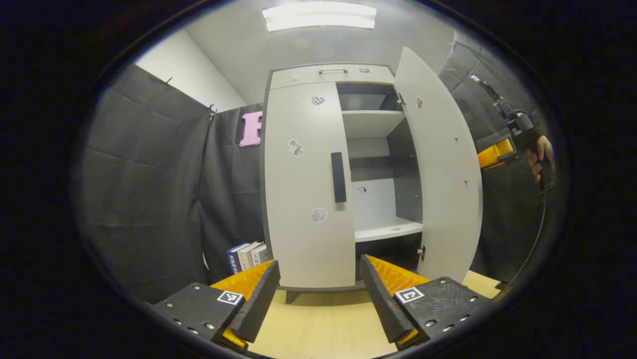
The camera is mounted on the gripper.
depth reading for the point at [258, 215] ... 1059 millimetres
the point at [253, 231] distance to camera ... 1042 millimetres
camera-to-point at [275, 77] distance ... 546 millimetres
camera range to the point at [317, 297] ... 519 millimetres
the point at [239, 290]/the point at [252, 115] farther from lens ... the point at [252, 115]
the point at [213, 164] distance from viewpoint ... 1041 millimetres
